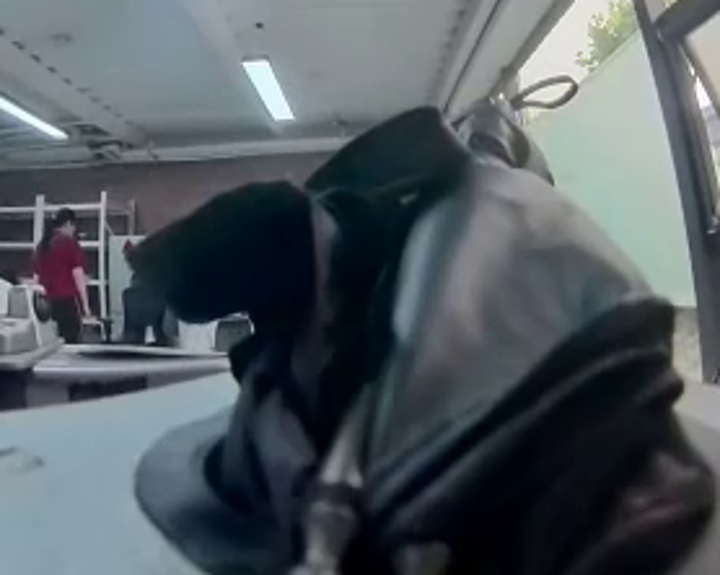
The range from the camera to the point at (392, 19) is 2.4 m.
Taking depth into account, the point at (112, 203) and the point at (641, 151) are 5.5 m apart.
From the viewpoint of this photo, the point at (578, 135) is 1.9 m away.
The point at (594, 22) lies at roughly 1.4 m from the camera.
